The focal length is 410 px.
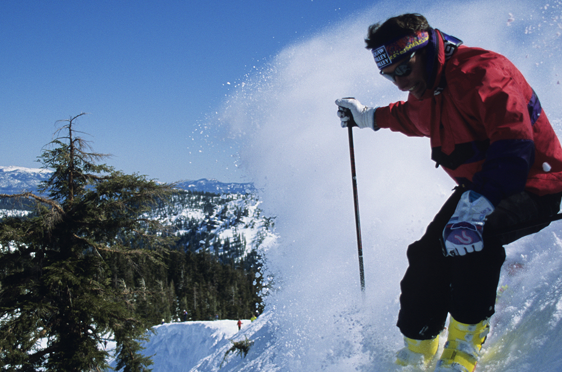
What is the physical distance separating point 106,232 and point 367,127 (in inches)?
337

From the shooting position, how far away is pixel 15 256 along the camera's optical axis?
9.69 metres

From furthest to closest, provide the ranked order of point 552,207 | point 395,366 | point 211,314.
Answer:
point 211,314
point 395,366
point 552,207

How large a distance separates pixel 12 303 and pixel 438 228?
1002 cm

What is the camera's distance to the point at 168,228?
11536 mm

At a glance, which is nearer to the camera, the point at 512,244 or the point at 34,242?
the point at 512,244

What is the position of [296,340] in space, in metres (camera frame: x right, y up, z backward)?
(0.19, -2.01, -5.19)

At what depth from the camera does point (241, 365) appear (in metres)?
9.41

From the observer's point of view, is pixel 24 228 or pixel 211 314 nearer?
pixel 24 228

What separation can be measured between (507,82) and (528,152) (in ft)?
1.54

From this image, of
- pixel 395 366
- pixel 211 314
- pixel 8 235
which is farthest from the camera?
pixel 211 314

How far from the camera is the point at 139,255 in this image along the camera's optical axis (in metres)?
10.9

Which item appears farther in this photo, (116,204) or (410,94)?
(116,204)

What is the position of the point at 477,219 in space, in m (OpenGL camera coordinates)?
(1.21, -0.22, -2.59)

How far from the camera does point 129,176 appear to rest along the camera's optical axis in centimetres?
1096

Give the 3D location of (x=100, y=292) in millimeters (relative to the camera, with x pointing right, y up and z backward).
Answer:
(-4867, -2885, -10627)

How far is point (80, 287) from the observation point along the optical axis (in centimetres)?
1004

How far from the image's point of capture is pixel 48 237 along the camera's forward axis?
32.2 feet

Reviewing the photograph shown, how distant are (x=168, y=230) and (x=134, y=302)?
2379mm

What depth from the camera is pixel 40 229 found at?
9561mm

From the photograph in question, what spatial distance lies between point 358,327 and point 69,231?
8.41 meters

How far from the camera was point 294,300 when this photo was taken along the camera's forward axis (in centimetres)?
614

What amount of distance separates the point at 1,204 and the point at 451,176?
1071 cm
